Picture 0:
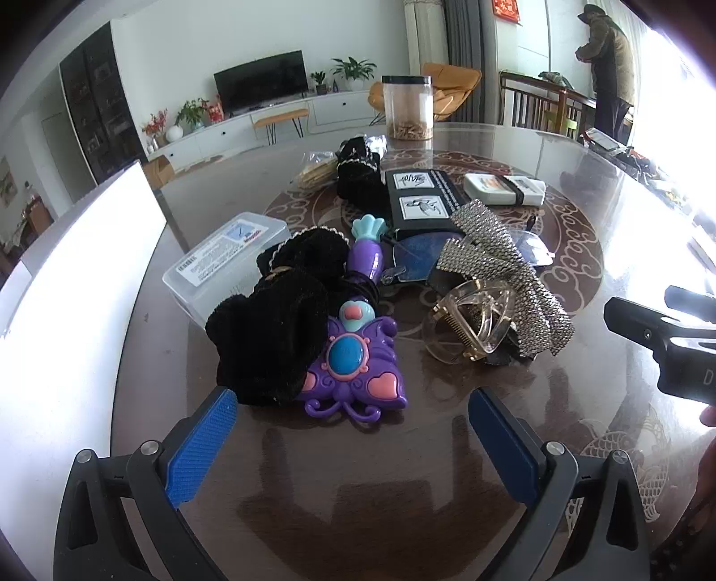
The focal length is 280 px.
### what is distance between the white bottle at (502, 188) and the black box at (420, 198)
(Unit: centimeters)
12.0 cm

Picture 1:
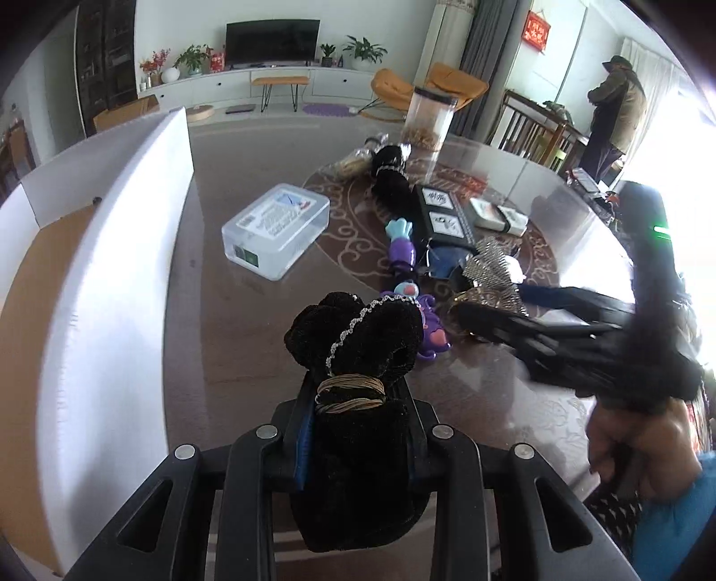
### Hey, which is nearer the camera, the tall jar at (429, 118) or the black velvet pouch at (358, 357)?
the black velvet pouch

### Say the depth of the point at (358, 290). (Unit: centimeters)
22.2 cm

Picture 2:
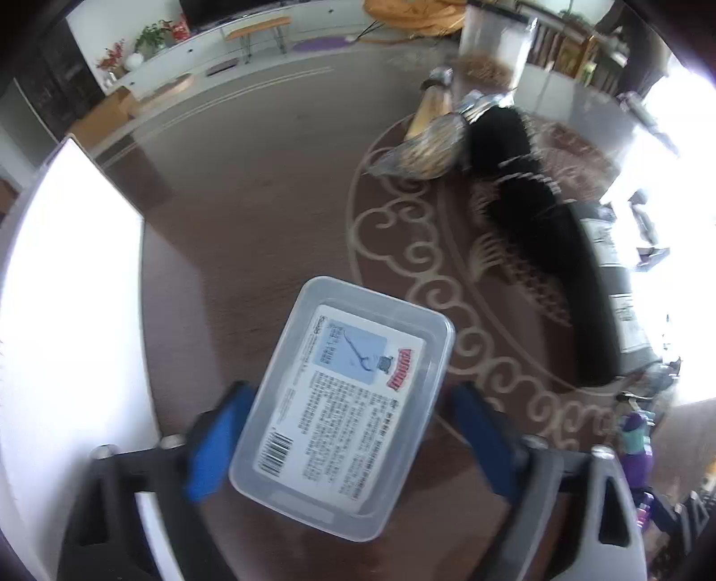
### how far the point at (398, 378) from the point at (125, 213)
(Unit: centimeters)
21.0 cm

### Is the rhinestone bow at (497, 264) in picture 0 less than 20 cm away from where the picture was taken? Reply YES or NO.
YES

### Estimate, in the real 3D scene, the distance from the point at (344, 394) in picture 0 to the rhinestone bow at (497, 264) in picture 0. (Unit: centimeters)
9.2 cm

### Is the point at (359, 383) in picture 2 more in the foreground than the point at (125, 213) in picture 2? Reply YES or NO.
YES

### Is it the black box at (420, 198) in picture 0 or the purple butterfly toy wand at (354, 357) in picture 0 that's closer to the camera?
the purple butterfly toy wand

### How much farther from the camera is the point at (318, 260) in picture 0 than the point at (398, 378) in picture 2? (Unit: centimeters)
7.1 cm

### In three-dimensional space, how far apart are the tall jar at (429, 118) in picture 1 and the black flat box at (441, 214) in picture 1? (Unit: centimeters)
30.6 cm

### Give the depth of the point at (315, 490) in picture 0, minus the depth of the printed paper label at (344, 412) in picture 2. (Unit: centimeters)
2.6 cm

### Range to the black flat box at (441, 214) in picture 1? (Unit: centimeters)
24.7 cm

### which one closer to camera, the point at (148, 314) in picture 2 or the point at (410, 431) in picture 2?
the point at (410, 431) in picture 2

